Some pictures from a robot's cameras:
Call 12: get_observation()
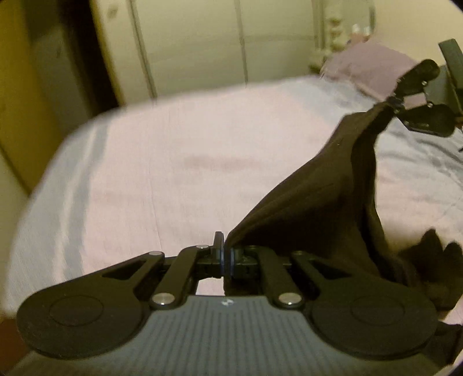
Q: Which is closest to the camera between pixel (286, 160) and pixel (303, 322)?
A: pixel (303, 322)
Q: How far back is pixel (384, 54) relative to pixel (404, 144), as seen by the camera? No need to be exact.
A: 17 cm
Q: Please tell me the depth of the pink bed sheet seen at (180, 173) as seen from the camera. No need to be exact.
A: 58 cm
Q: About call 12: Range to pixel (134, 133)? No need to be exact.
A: 76 cm
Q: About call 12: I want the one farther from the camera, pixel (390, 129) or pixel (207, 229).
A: pixel (390, 129)
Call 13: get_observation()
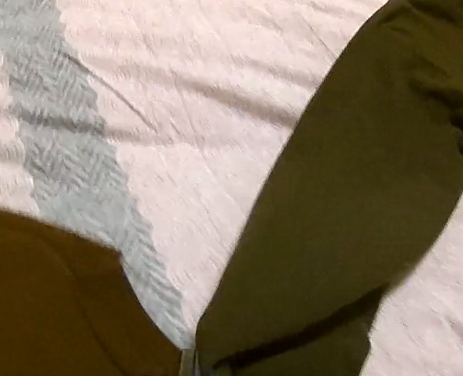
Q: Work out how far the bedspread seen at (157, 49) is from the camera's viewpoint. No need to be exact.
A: 37 cm
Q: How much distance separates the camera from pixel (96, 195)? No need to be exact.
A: 29 cm
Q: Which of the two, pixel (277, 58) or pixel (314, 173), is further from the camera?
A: pixel (277, 58)
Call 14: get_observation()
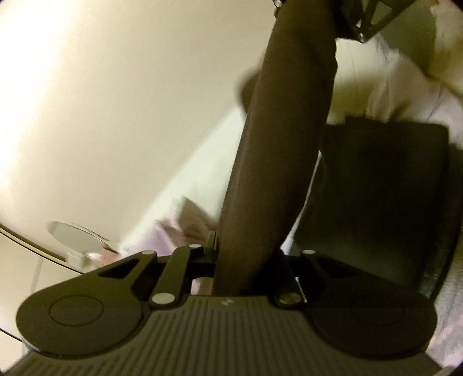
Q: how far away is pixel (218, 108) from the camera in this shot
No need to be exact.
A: 60 cm
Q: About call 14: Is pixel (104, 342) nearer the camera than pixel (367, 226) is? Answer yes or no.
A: yes
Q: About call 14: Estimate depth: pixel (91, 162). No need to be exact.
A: 64 cm
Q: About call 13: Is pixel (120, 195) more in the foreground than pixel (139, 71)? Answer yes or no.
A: yes
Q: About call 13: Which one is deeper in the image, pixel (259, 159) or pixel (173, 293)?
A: pixel (259, 159)
